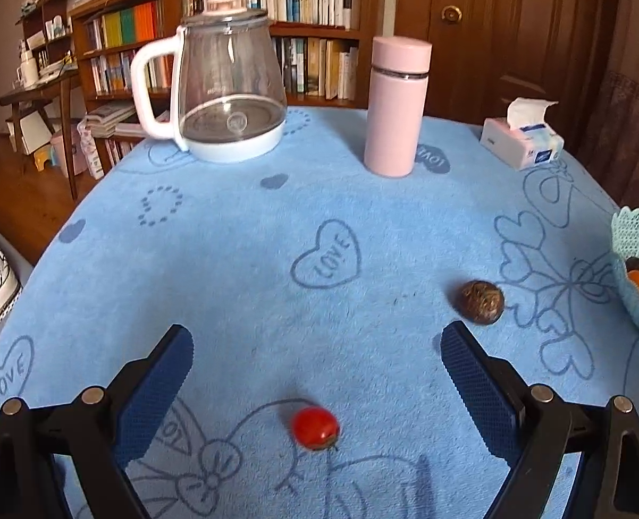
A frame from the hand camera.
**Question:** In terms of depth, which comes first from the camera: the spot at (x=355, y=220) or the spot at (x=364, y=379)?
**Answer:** The spot at (x=364, y=379).

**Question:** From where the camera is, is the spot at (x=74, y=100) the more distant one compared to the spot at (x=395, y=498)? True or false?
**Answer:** True.

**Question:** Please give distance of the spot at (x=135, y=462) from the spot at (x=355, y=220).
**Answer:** 10.9 inches.

